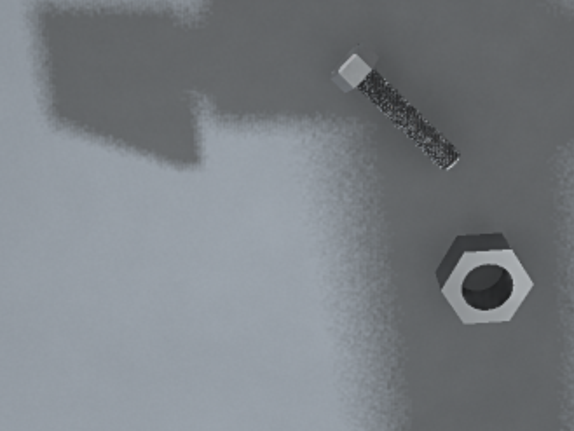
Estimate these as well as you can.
d(the point at x=110, y=255, the nut @ x=491, y=297) (inches) = 3.7
the bolt @ x=393, y=103 compared to the point at x=110, y=255, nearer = bolt @ x=393, y=103
the point at x=32, y=423 depth (from camera) (inches) = 7.6
deeper object, the point at x=545, y=95 vs the point at x=292, y=381 = point at x=292, y=381
the nut @ x=491, y=297 observed depth (inches) = 6.6
range to the point at x=369, y=67 (inches) = 5.6
viewer distance to the point at x=23, y=18 (inches) = 6.0
the point at x=257, y=224 depth from viewpoint (inches) = 6.6
